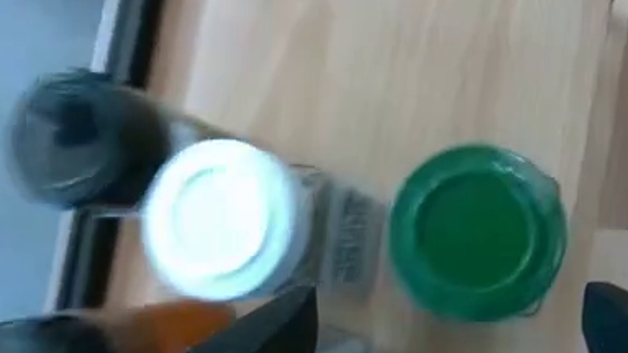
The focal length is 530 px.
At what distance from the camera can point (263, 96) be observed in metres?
0.27

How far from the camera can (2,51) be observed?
59.38 inches

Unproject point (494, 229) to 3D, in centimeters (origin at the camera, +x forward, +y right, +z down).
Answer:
(12.4, 4.4, 1.3)

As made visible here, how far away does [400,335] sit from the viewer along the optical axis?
23.1 centimetres

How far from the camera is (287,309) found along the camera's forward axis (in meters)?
0.09

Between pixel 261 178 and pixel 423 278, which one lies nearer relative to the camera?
pixel 423 278

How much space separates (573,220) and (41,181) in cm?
22.6

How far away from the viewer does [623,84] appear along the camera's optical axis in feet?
0.83

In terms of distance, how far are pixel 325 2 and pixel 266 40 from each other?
3.5 cm

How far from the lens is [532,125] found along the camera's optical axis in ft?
0.73

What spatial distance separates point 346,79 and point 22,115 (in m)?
0.13

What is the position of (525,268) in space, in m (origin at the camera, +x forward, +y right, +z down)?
(0.118, 0.050, 0.022)

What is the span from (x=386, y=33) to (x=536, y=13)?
0.228 feet

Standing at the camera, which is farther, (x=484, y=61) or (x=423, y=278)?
(x=484, y=61)

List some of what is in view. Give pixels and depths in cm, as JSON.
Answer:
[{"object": "white-capped jar", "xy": [218, 219], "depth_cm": 14.9}, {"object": "green-capped jar", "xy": [479, 235], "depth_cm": 12.4}]

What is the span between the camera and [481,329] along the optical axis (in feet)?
0.72

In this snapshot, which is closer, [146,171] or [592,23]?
[146,171]

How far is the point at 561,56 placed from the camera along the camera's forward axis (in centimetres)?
22.3
